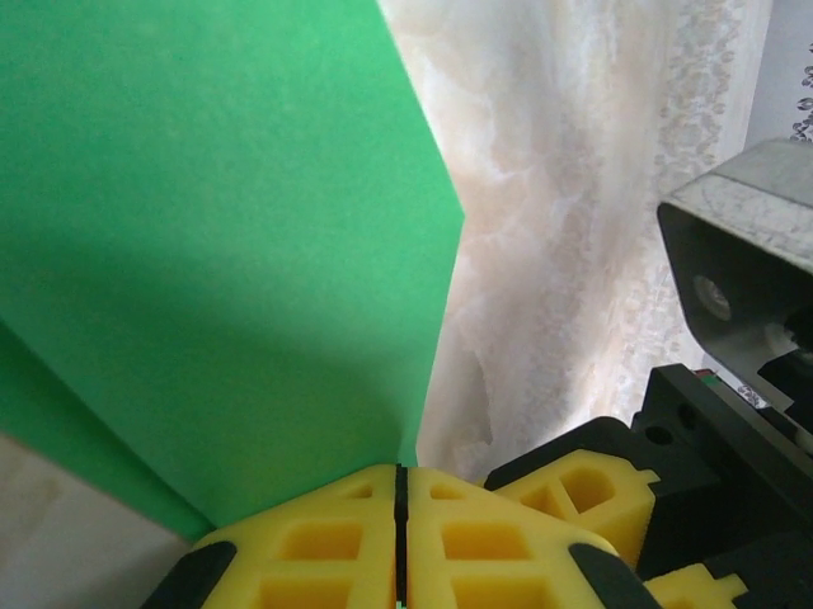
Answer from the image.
Check whether the green paper at (233, 216) lies right of the TCP.
=> No
